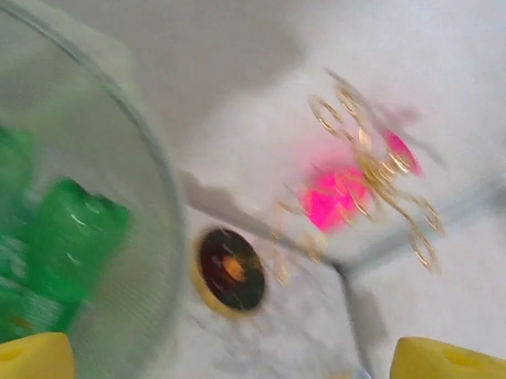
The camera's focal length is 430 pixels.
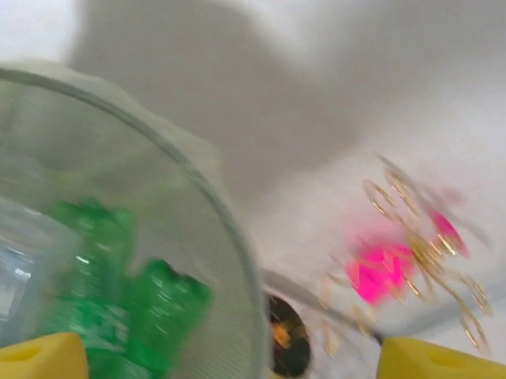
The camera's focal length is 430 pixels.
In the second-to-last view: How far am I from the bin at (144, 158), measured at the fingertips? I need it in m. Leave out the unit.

0.224

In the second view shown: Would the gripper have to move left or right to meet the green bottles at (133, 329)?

left

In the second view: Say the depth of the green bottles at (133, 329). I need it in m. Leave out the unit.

0.299

